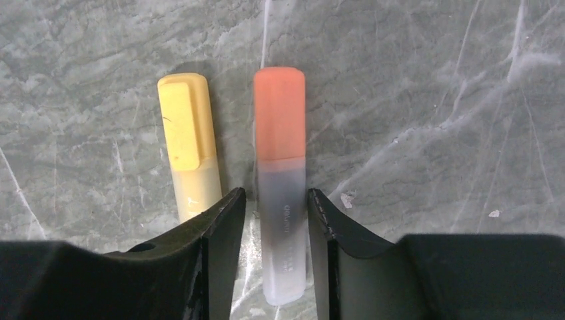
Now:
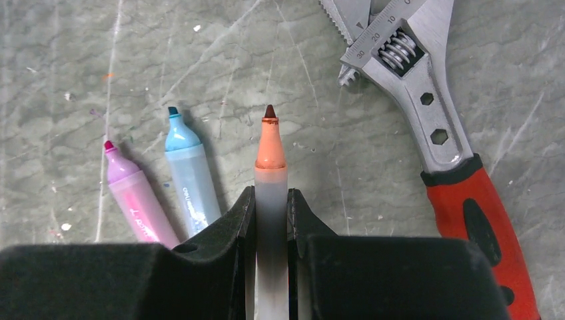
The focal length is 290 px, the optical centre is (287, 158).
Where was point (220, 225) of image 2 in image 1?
on the gripper
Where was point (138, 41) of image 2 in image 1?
out of view
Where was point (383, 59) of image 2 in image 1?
out of view
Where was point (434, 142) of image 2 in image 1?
out of view
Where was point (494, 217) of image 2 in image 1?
out of view
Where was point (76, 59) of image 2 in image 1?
out of view
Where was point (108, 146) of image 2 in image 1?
out of view
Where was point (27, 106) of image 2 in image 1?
out of view
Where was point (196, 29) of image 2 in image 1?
out of view
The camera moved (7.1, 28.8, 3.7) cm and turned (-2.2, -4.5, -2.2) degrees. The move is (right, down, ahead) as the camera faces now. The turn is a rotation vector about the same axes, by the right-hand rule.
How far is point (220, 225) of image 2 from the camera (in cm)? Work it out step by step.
Same point in image 1: it moves with the camera, so can't triangulate
Depth ~ 9.4 cm
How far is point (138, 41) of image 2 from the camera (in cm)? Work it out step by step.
Same point in image 1: out of view, so can't triangulate
Depth ~ 17.0 cm
